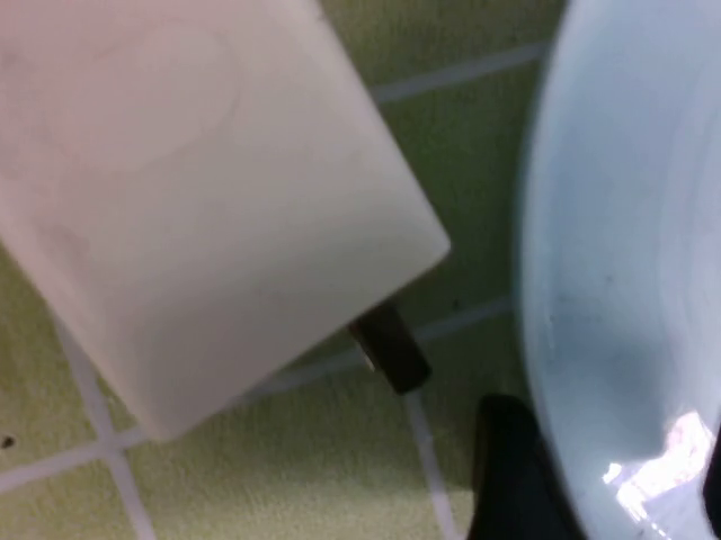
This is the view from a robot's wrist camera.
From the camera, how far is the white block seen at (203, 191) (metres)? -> About 0.079 m.
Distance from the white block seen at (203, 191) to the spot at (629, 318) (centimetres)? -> Looks like 7.8 cm.
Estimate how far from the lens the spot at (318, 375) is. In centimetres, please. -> Approximately 11.2 cm.
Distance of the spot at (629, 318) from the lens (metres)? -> It's 0.118 m away.
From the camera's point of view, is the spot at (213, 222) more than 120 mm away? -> nope
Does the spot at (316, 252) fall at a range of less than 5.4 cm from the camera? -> nope
